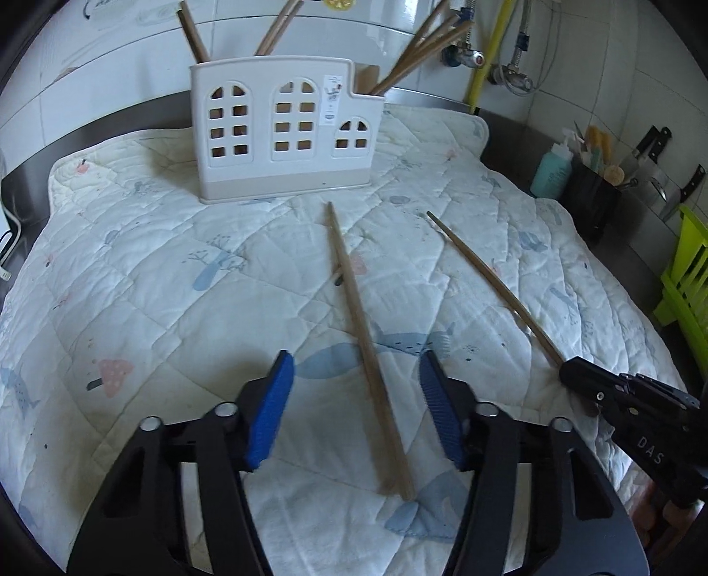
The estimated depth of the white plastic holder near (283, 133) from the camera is 8.6 in.
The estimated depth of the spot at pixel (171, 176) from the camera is 10.9 in.
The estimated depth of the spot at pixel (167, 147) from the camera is 10.6 in.
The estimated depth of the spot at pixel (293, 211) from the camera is 9.4 in.
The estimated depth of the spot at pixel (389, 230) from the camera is 9.2 in.
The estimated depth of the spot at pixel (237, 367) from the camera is 5.1 in.
